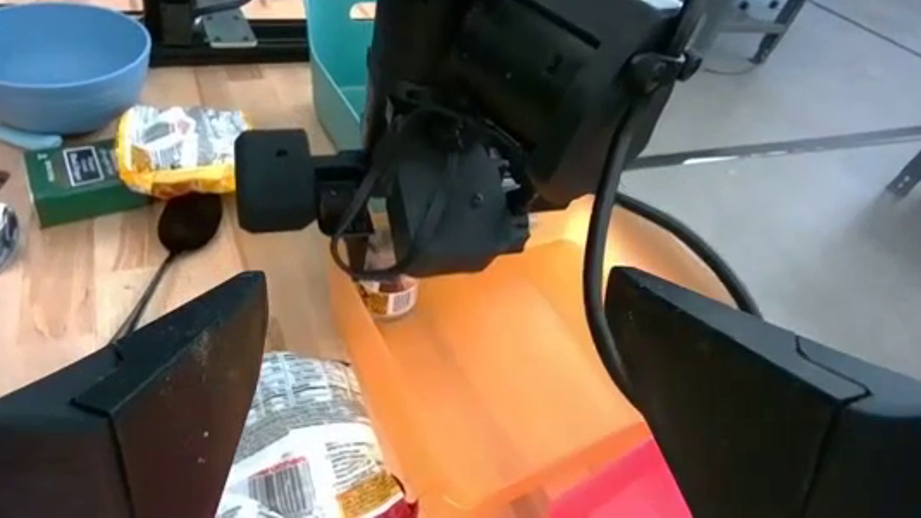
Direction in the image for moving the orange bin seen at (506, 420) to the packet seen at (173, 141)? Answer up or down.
up
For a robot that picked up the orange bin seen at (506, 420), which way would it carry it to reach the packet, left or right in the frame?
left
